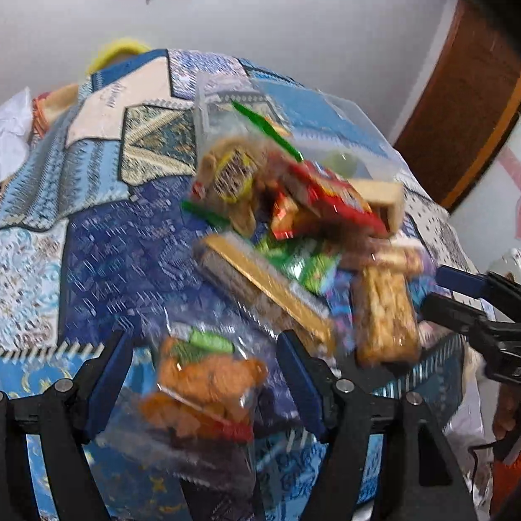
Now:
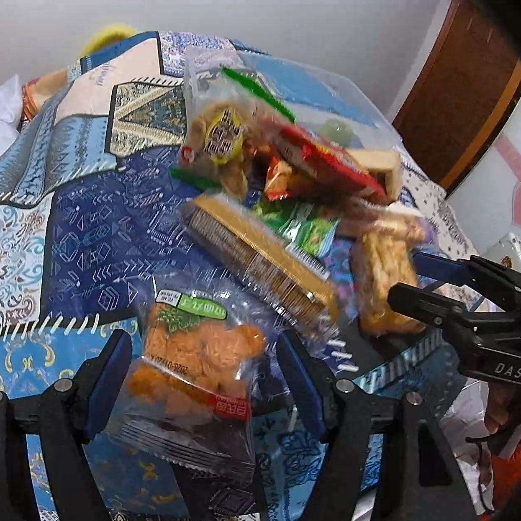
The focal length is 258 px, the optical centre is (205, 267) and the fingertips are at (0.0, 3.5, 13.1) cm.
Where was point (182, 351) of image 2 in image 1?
[192, 381]
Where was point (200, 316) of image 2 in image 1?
[210, 351]
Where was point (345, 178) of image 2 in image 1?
[348, 218]
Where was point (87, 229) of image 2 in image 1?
[102, 260]
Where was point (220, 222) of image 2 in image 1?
[229, 263]
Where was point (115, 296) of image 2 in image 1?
[130, 327]
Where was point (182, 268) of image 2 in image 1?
[192, 302]
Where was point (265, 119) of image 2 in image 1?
[273, 156]
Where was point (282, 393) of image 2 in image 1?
[281, 419]
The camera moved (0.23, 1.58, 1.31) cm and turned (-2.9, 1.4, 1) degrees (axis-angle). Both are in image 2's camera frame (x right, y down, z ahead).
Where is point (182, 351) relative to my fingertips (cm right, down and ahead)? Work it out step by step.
In image 1: (192, 381)
Lens distortion: too large to triangulate
Depth: about 12.5 cm
Right of the camera: about -1.2 cm
Down from the camera: about 4.2 cm
From the fingertips = (right, down, depth) - fingertips = (-1.2, 4.2, 12.5) - (0.0, 3.5, 13.1) = (-1.2, 0.7, -0.6) cm
Between the fingers? yes
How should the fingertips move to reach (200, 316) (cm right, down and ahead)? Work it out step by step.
In image 1: (210, 351)
Lens distortion: too large to triangulate
Depth: about 13.8 cm
Right of the camera = (x - centre x) * depth / focal length = (200 - 205) * 13.8 / 258 = -0.3 cm
Down from the camera = (y - centre y) * depth / focal length = (316 - 267) * 13.8 / 258 = 2.6 cm
From the fingertips = (right, down, depth) - fingertips = (-0.3, 2.6, 13.8) - (0.0, 3.5, 13.1) = (-0.3, -0.9, 0.7) cm
Between the fingers? maybe
